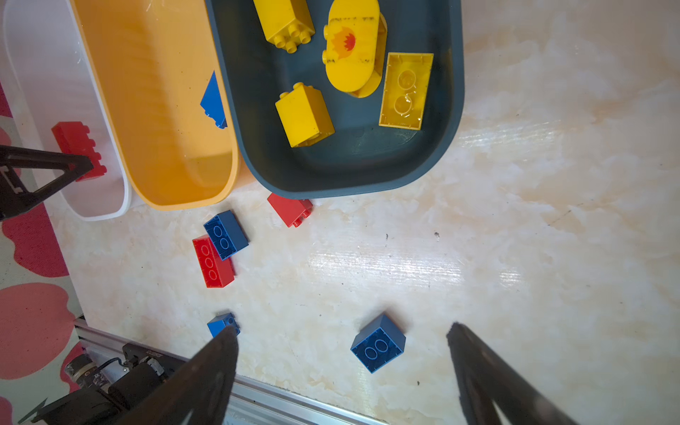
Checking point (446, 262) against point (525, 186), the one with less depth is point (525, 186).
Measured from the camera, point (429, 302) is 0.23 meters away.
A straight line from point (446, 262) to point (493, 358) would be 0.15 meters long.
